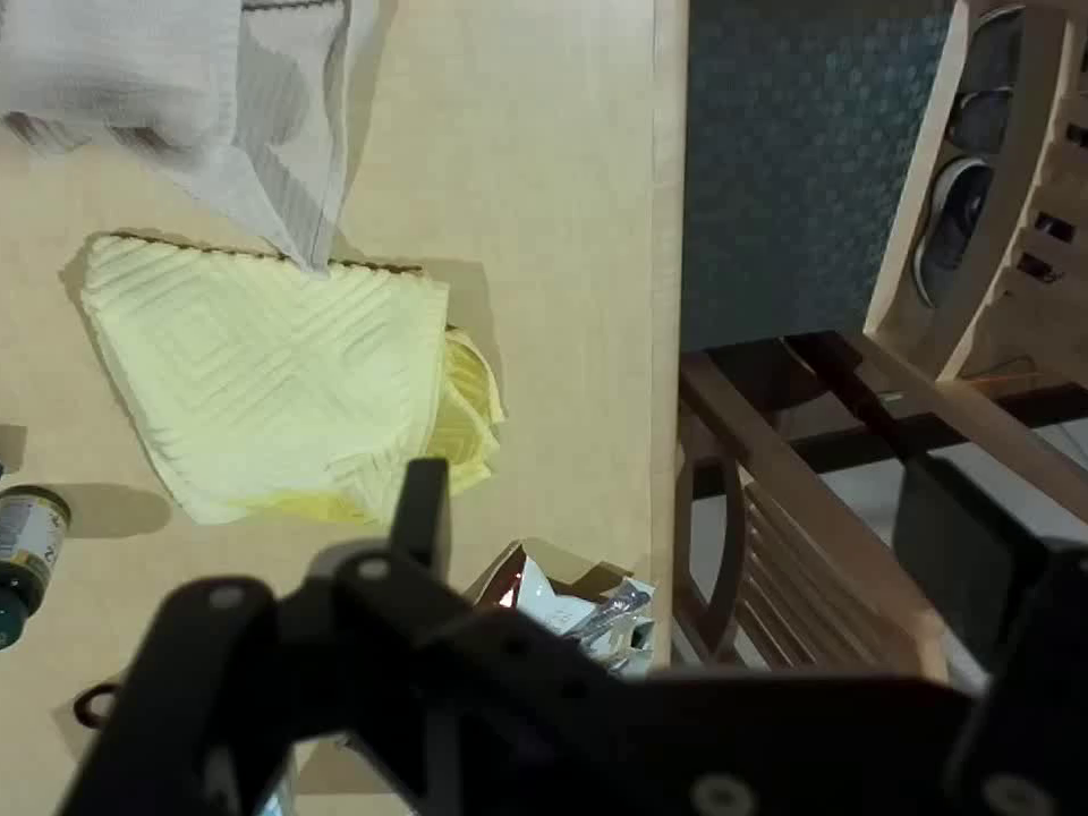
Determine the length of the yellow towel. Use inches. Tell me briefly.
Answer:
The estimate for the length of the yellow towel is 10.2 inches.
the yellow towel how wide
Use inches. Tell me briefly.
Answer:
The real width of the yellow towel is roughly 6.2 inches.
